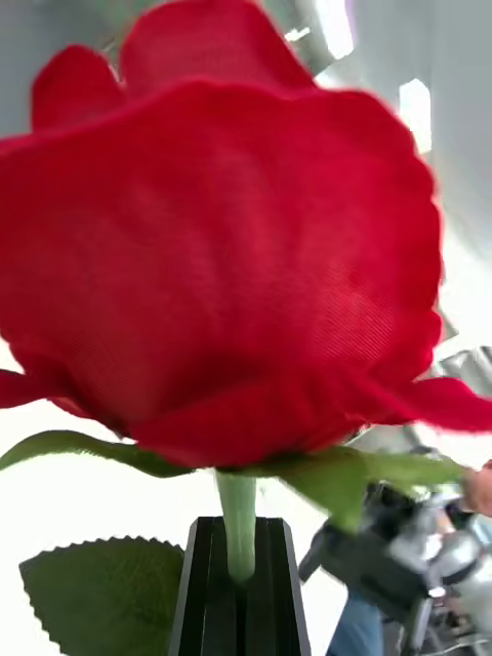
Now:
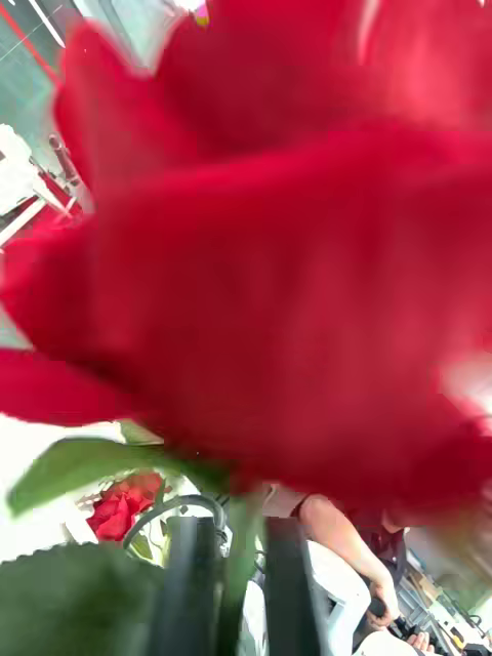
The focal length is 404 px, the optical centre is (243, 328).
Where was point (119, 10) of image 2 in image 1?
out of view
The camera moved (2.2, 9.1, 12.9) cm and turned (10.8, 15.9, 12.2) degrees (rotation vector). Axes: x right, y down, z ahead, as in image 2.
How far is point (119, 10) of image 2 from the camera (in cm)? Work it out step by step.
Same point in image 1: out of view, so can't triangulate
Depth by eye ≈ 438.0 cm
